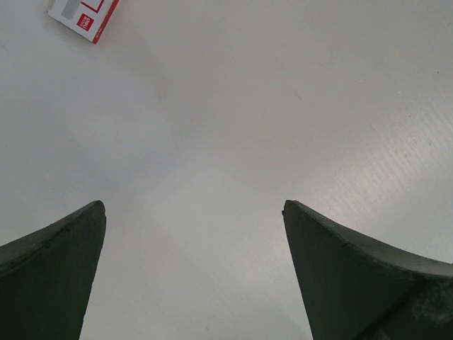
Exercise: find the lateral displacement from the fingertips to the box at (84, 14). left: 8.3cm
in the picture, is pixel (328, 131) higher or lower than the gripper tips higher
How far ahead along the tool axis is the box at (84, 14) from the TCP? 15.7cm
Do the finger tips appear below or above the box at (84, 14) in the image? below
